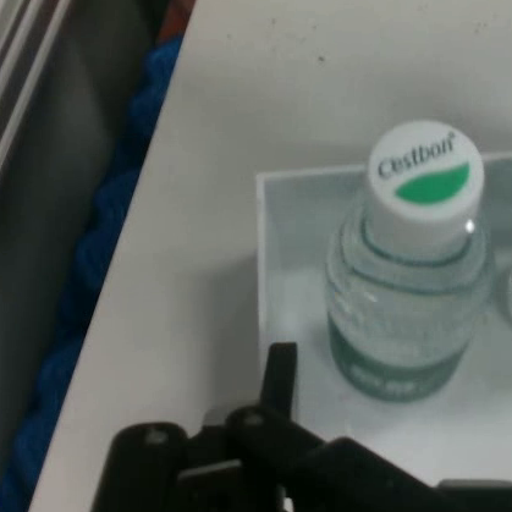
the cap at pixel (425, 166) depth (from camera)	22.6 cm
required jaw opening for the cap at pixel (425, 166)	3.6 cm
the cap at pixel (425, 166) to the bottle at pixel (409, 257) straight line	3.3 cm
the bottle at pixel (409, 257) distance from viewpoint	24.2 cm
